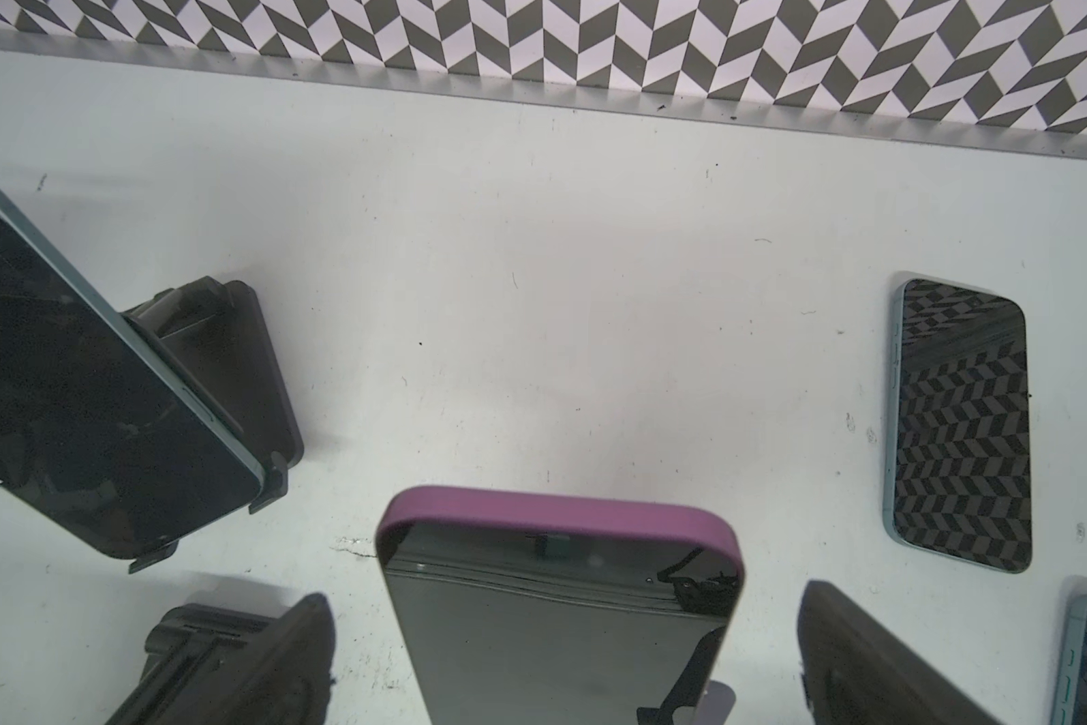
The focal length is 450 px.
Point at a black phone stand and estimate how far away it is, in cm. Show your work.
Location: (201, 324)
Edges: (178, 288), (293, 465)
Apparent size = sqrt((293 - 178)**2 + (465 - 288)**2) = 211 px
Physical size ~ 11.4 cm
Distance = focal length * physical size / apparent size = 450 * 11.4 / 211 = 24.3 cm
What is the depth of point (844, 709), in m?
0.080
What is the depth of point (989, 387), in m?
0.262
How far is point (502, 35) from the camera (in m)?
0.315
